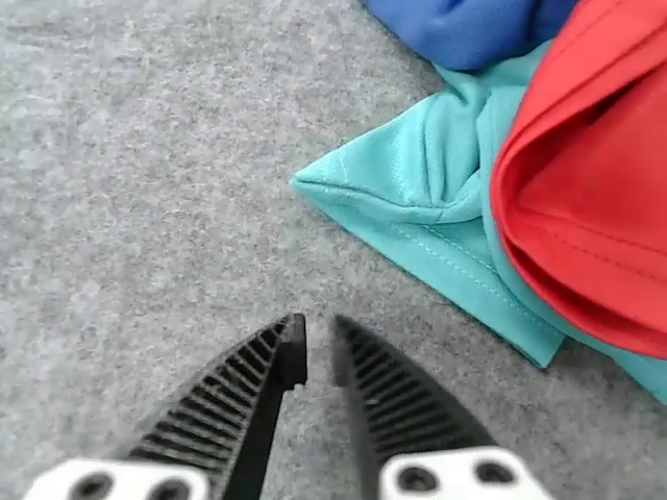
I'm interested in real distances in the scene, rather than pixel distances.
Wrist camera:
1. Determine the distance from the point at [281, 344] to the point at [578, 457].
9.5 cm
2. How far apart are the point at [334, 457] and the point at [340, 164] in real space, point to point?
8.8 cm
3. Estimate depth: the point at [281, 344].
11.6 cm
